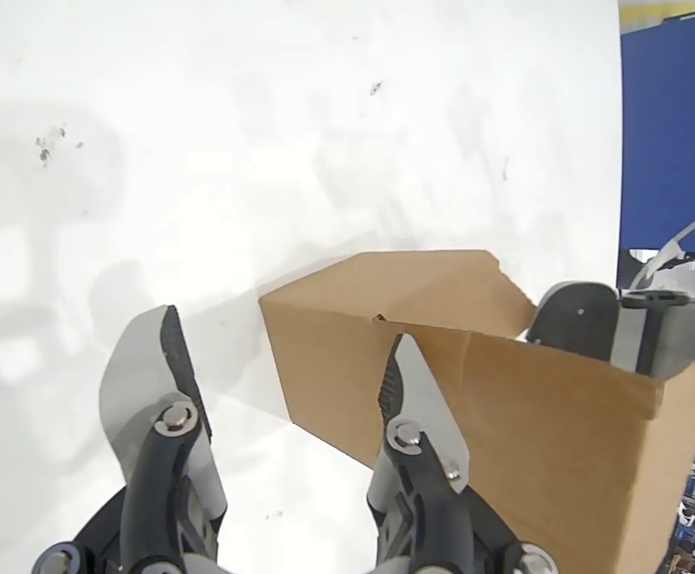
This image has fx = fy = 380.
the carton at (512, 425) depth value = 110 millimeters
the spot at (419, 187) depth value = 273 millimeters
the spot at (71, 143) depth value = 131 millimeters
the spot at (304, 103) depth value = 202 millimeters
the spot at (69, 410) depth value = 133 millimeters
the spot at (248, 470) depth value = 197 millimeters
